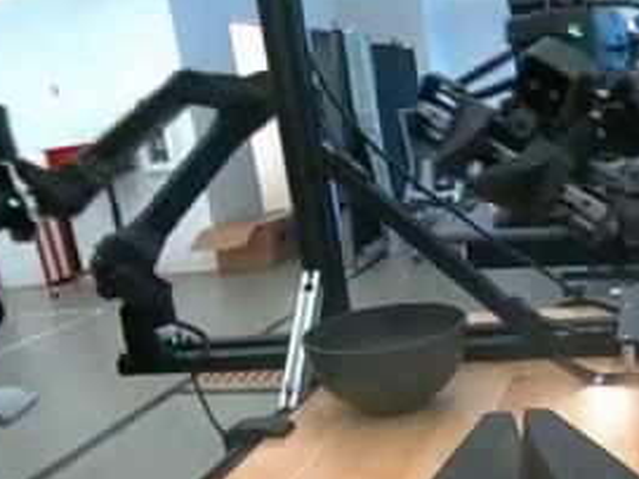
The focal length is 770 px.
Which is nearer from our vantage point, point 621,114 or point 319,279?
point 621,114

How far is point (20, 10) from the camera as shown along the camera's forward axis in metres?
5.344

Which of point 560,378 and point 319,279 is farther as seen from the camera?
point 319,279

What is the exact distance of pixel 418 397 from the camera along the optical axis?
25.62 inches

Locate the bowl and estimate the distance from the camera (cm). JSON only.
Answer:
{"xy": [385, 355], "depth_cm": 62.4}

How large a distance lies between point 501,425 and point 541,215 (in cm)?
50.9

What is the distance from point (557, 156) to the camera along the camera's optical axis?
54.8 centimetres

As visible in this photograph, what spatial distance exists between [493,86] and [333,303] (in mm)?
314

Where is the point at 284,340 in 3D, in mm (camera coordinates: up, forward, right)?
(-116, 878, -37)

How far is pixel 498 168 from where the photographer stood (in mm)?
554

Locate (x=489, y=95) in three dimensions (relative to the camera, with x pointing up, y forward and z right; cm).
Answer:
(11.1, 59.3, 13.3)

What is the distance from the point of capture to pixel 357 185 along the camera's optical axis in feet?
2.596

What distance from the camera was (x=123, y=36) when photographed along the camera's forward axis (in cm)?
530.4

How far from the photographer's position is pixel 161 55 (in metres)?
5.290

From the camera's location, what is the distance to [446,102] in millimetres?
613

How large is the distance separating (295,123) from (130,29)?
15.813ft

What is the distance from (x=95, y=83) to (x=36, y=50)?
1.339 ft
